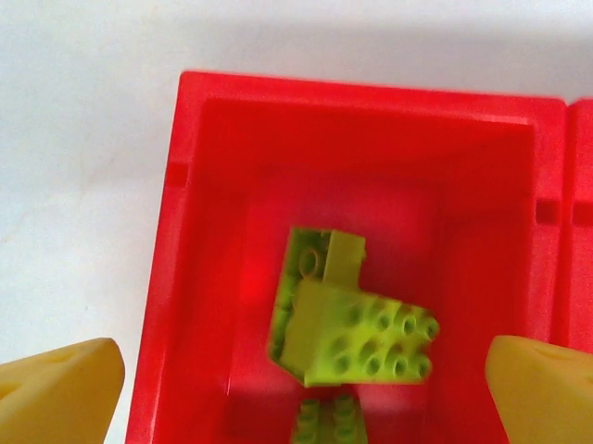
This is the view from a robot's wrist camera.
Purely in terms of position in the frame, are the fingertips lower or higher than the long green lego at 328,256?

Lower

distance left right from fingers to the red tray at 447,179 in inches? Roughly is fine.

Right 3 in

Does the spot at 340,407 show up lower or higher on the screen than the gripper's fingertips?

Lower

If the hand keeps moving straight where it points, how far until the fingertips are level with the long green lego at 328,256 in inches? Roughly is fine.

Around 2 in

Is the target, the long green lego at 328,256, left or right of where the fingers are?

Right

